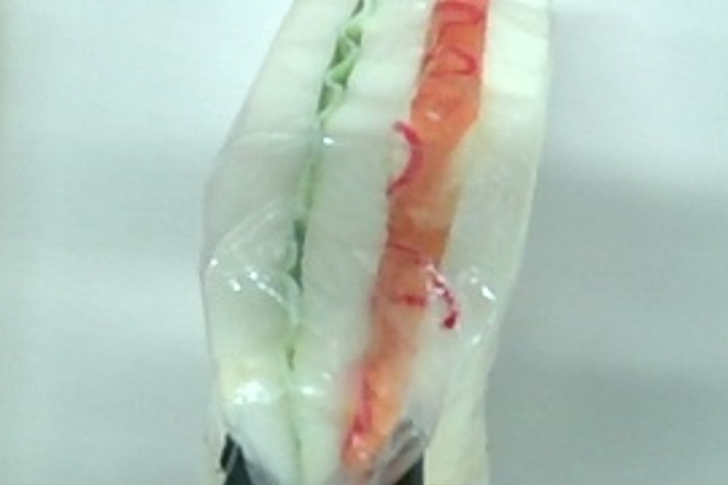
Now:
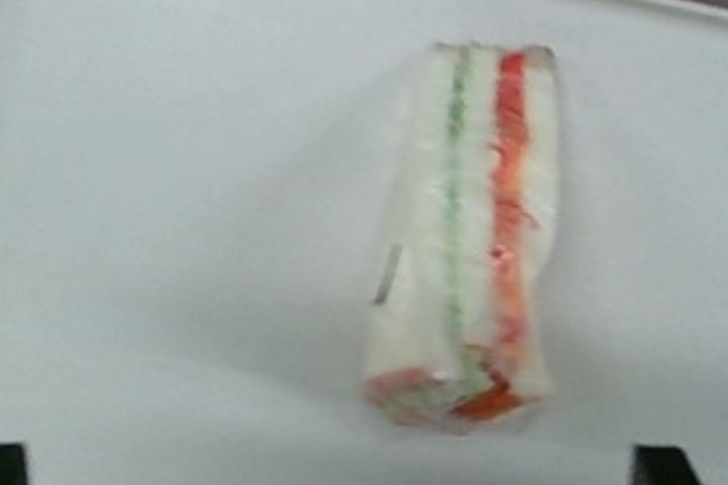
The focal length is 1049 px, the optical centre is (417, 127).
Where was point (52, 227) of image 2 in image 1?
[127, 318]
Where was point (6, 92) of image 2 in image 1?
[44, 139]
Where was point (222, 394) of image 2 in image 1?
out of view
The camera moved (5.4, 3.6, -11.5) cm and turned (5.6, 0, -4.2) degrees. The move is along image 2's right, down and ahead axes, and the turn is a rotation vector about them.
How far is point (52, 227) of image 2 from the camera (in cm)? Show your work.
Same point in image 1: (127, 318)
Lens distortion: small
Without the rotation = (127, 318) rotated by (-5.6, 0, 4.2) degrees = (103, 404)
Shift in y = 404 - 227 = 177 px
Pixels from centre = 404 - 127 = 277 px
Depth = (focal length * move down - pixels from centre * move ahead) / shift = (1049 * 3.6 - 277 * (-11.5)) / 177 = (3776.4 - (-3185.5)) / 177 = 6961.9 / 177 = 39.3 cm
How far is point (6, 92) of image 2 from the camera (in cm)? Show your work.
Same point in image 1: (44, 139)
Lens distortion: small
Without the rotation = (44, 139) rotated by (-5.6, 0, 4.2) degrees = (39, 214)
Shift in y = 214 - 92 = 122 px
Pixels from centre = 214 - 127 = 87 px
Depth = (focal length * move down - pixels from centre * move ahead) / shift = (1049 * 3.6 - 87 * (-11.5)) / 122 = (3776.4 - (-1000.5)) / 122 = 4776.9 / 122 = 39.2 cm
